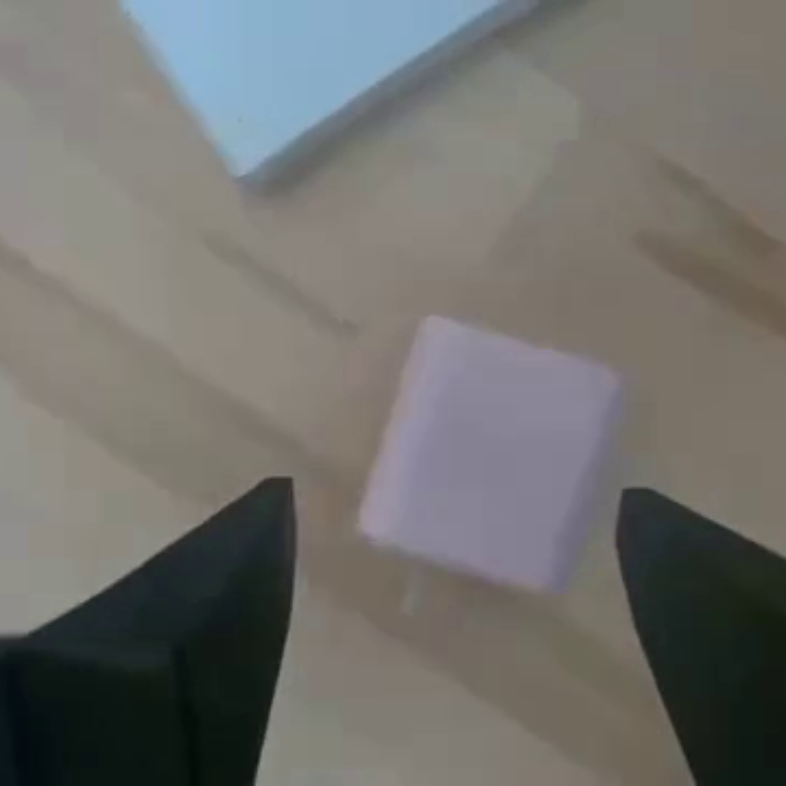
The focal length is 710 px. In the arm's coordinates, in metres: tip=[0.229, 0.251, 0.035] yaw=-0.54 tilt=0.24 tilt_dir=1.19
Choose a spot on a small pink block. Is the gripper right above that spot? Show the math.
Small pink block: pixel (496, 437)
Going straight down, the gripper lands at: (473, 474)
Error right in the image ≈ 0.004 m
Error up in the image ≈ 0.007 m
Image right, in the arm's axes = (cos(yaw), sin(yaw)) = (cos(-0.54), sin(-0.54)) = (0.858, -0.514)
Image up, in the arm's axes = (-sin(yaw), cos(yaw)) = (0.514, 0.858)
Move = error right · image right + error up · image up = 0.004 · (0.858, -0.514) + 0.007 · (0.514, 0.858) = (0.007, 0.004) m
Target = tip + move = (0.229, 0.251) + (0.007, 0.004) = (0.236, 0.255) m
Distance to move = √(0.007² + 0.004²) = 0.008 m
Lined up (within 0.02 m)? 0.008 < 0.02, so yes
